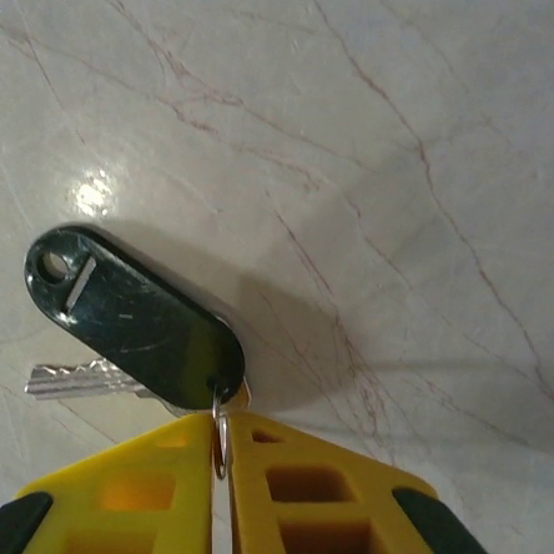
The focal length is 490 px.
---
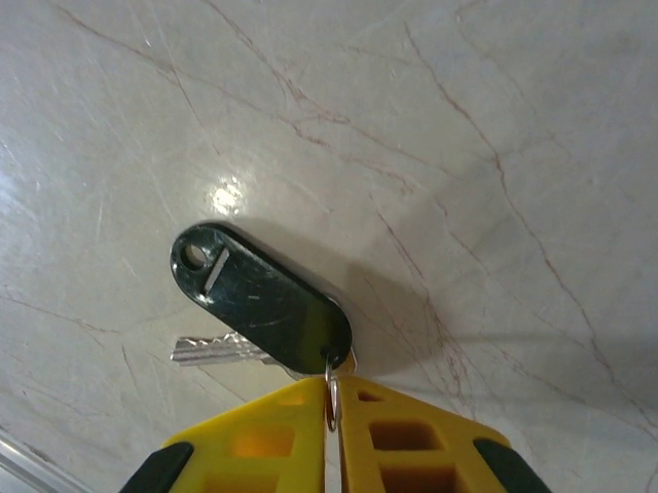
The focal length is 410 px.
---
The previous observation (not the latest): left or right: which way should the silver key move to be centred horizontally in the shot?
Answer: right
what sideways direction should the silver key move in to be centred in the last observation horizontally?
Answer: right
